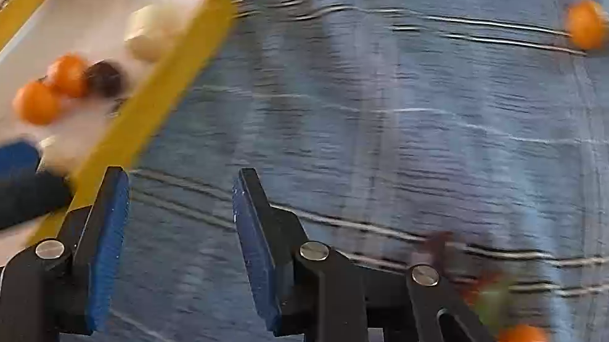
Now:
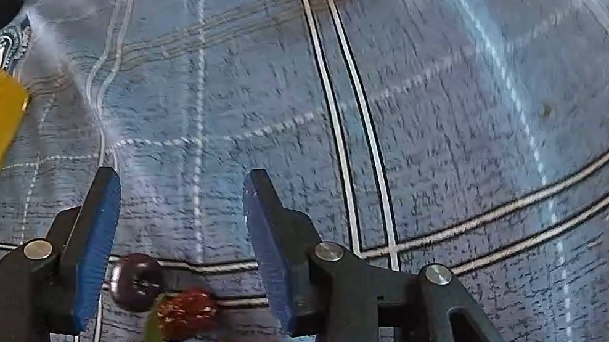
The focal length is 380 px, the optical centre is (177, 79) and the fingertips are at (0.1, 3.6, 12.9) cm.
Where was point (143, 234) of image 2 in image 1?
[432, 212]
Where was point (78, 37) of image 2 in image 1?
out of view
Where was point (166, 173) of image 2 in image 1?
[471, 154]
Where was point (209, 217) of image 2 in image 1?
[511, 206]
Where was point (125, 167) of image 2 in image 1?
[412, 135]
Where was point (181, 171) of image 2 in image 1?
[483, 156]
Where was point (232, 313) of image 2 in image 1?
[515, 297]
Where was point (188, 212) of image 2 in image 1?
[493, 198]
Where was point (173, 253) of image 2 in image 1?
[465, 236]
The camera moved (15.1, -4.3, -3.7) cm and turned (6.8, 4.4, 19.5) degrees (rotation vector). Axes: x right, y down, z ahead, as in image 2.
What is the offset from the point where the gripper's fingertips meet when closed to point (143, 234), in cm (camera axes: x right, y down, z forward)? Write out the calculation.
In image 1: (432, 212)
Lens distortion: too large to triangulate
Depth by eye ≈ 18.9 cm
Right of the camera ≈ -1.8 cm
Down from the camera ≈ 8.2 cm
Offset = (right, down, depth) - fingertips = (-1.8, 8.2, 18.9) - (0.1, 3.6, 12.9) = (-1.9, 4.6, 6.0) cm
If I closed now, would that point be between the fingertips? no
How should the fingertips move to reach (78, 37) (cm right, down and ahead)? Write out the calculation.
In image 1: out of view, so can't triangulate
Depth by eye ≈ 32.8 cm
Right of the camera ≈ -8.7 cm
Down from the camera ≈ -3.8 cm
Offset = (right, down, depth) - fingertips = (-8.7, -3.8, 32.8) - (0.1, 3.6, 12.9) = (-8.8, -7.4, 19.9) cm
If I closed now, would that point be between the fingertips? no
